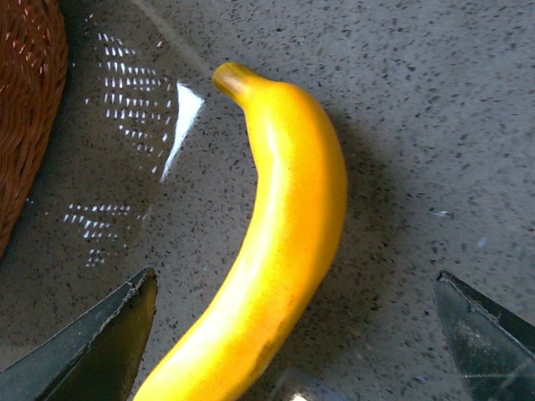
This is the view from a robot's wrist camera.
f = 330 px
the wicker basket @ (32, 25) distance from fingertips: 0.18 metres
distance from fingertips to the banana: 0.02 metres
